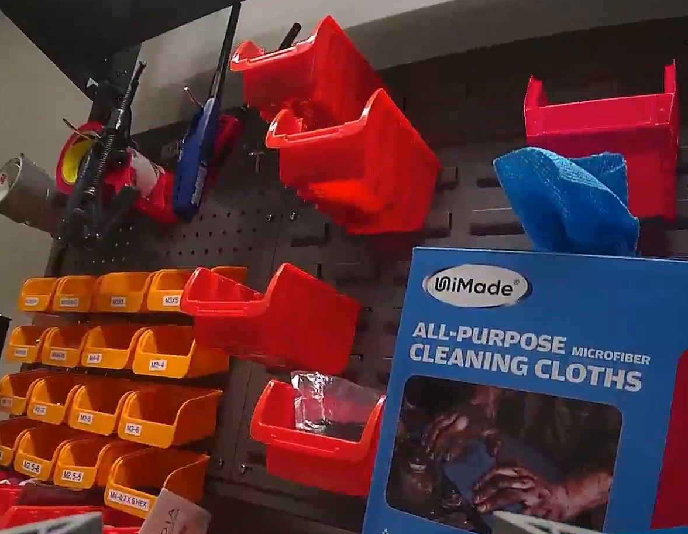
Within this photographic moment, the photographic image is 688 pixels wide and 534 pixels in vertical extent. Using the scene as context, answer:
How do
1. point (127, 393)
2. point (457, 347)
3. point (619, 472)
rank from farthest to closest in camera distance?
point (127, 393)
point (457, 347)
point (619, 472)

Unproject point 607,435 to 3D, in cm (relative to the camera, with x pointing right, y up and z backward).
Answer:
(12.4, -7.5, -25.6)

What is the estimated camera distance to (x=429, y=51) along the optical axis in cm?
84.1

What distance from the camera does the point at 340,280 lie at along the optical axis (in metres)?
0.627

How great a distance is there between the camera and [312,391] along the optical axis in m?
0.447

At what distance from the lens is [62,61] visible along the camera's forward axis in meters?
0.979

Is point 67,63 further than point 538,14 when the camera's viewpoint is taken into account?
Yes

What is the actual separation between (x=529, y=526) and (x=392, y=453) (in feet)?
0.715

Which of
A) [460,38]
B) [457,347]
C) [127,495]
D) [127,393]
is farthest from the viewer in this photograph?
[460,38]

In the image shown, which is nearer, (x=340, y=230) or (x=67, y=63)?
(x=340, y=230)

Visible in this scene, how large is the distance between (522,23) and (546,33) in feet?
0.139

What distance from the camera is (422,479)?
290mm

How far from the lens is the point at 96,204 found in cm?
70.7

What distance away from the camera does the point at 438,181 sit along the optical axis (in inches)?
24.03

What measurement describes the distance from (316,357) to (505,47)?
15.35 inches

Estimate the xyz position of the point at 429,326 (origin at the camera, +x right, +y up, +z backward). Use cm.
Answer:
(4.8, -3.1, -31.6)

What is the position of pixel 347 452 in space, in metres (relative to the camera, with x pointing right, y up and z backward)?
(0.004, -0.122, -0.371)

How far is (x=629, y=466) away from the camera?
24.8cm

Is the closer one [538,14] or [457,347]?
[457,347]

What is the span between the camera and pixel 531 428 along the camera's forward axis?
0.893ft

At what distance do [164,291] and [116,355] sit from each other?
9.8cm

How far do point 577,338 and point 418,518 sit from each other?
0.399ft

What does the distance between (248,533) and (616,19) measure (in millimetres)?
747
